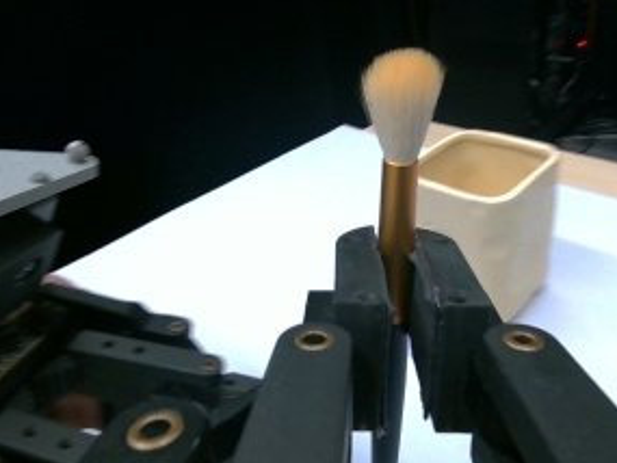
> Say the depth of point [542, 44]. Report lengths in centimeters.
The depth is 175.1 cm.
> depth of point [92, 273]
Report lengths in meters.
0.493 m, roughly.
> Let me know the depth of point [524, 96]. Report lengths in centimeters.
155.8 cm from the camera.
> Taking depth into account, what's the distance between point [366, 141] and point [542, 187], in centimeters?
About 36.5 cm, straight-line.
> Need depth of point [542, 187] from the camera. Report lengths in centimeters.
27.4 cm from the camera.
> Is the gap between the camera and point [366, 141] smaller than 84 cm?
Yes
